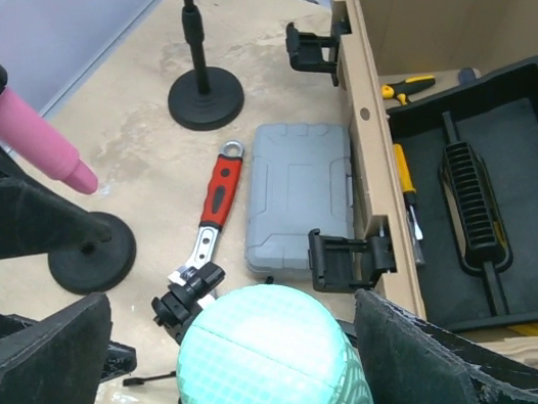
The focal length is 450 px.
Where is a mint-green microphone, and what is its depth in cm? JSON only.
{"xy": [267, 380], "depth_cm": 10.5}
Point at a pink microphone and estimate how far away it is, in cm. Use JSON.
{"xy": [29, 130], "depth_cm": 31.2}
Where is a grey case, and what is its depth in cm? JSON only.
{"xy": [298, 206], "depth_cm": 50.8}
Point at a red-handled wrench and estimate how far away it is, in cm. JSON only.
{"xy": [216, 196], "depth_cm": 56.0}
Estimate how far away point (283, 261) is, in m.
0.48
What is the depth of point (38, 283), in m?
0.55
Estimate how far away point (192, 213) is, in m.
0.57
